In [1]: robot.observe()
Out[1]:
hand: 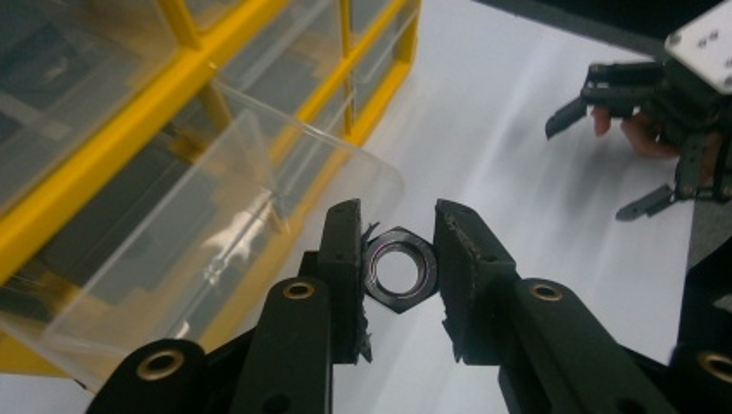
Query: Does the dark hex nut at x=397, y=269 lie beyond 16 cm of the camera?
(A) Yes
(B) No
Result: A
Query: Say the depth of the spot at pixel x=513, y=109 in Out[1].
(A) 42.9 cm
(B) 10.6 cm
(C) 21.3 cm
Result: A
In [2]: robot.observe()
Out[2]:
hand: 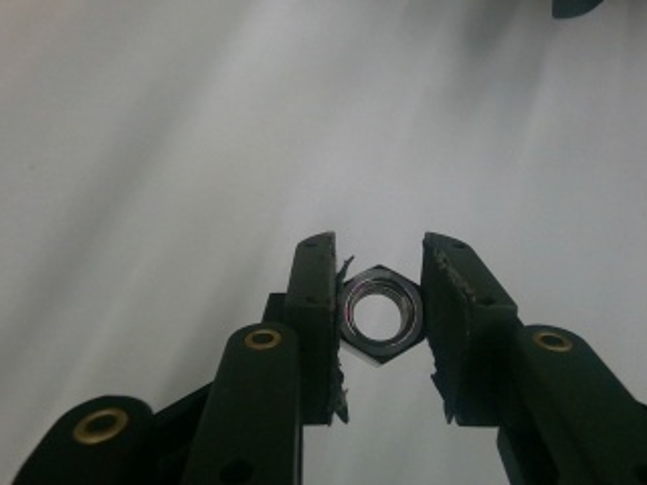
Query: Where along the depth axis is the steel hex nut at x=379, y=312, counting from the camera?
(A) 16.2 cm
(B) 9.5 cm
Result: A
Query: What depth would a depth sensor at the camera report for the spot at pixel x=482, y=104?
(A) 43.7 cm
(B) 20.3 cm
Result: B
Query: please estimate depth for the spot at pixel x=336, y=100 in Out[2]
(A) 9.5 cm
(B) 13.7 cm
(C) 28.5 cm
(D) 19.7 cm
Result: D
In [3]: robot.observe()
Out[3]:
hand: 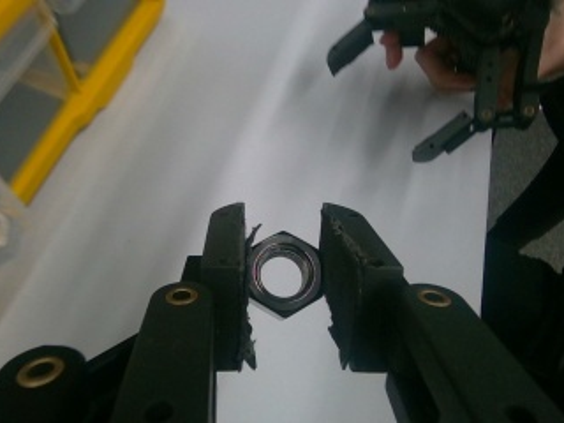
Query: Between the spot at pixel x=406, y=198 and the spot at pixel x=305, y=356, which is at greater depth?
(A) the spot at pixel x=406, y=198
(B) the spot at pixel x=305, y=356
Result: A
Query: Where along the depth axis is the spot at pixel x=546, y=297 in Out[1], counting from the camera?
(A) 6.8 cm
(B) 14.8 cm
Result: A
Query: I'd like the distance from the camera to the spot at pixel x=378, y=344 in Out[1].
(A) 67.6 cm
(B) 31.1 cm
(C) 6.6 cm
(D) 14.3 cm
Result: B
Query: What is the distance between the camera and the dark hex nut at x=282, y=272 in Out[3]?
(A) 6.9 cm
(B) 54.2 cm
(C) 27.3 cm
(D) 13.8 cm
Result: C
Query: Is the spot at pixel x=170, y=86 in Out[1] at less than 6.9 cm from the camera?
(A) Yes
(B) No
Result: B
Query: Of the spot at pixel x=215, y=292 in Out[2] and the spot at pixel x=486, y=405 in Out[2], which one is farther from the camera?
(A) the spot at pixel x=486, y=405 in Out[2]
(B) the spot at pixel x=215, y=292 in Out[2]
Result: B
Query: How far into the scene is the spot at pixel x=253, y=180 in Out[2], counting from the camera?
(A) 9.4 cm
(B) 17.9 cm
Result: B
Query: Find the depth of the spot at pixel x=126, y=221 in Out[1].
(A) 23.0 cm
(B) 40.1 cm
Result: A
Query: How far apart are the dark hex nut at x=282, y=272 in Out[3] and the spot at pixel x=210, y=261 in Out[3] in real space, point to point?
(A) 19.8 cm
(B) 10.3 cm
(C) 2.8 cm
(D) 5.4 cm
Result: A
